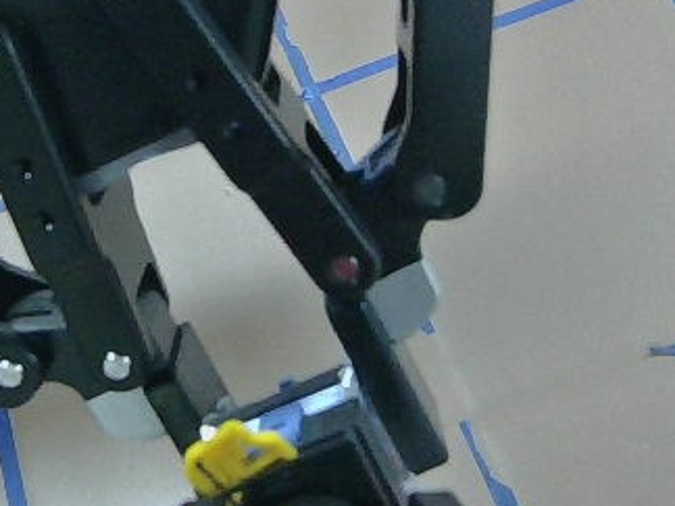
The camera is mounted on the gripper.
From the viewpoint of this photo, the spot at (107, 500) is 507 millimetres away.
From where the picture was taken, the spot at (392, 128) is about 173 millimetres away.
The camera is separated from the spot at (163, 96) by 149 millimetres.
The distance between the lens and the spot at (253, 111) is 148 millimetres.
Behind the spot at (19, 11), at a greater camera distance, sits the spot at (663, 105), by 451 millimetres.
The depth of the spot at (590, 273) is 544 millimetres.
